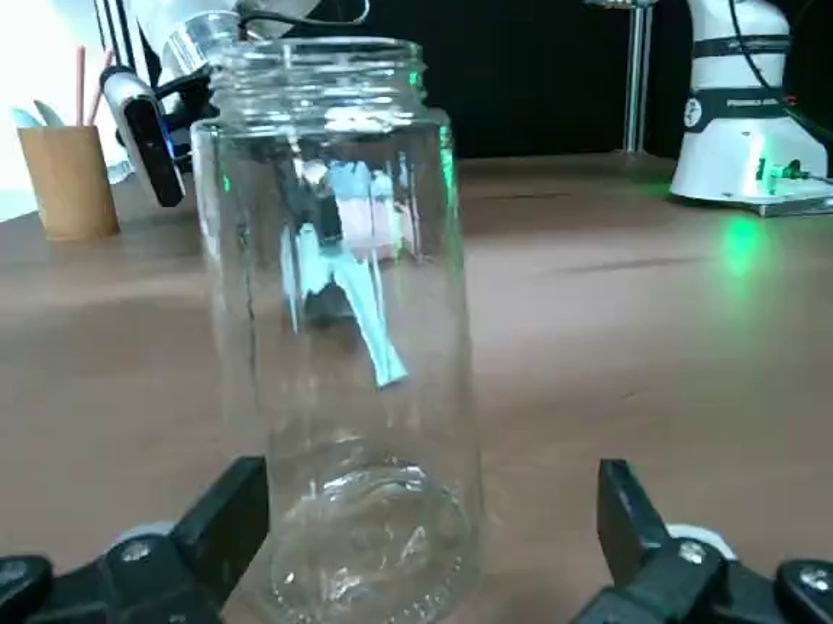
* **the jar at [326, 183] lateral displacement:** left: 2.7 centimeters
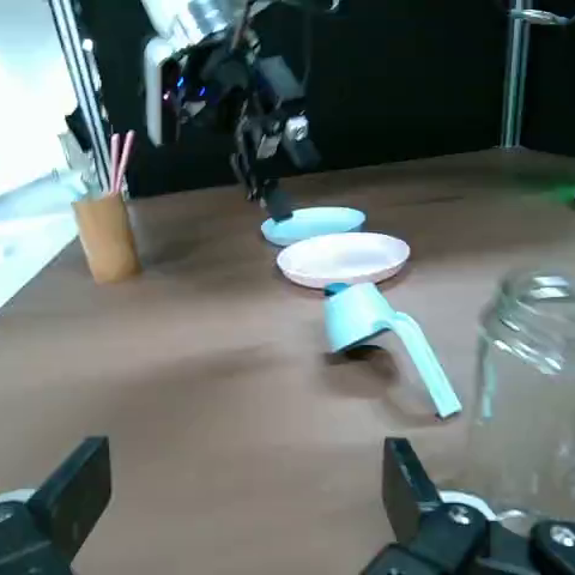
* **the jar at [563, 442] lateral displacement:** right: 14.0 centimeters
